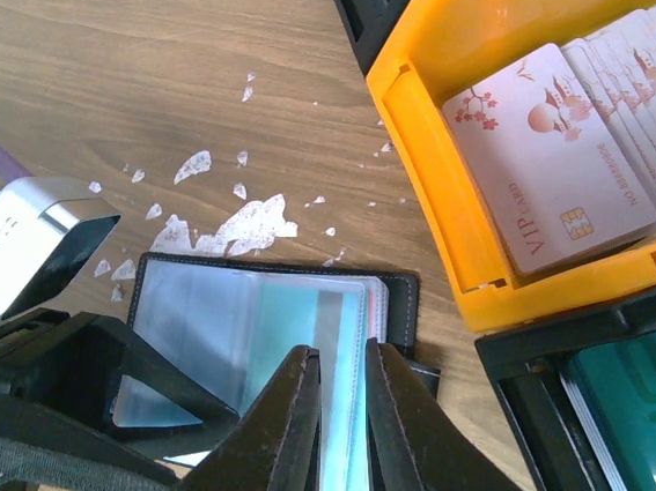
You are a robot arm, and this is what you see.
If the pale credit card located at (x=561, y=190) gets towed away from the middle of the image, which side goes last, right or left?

left

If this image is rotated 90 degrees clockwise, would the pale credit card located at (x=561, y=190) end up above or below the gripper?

below

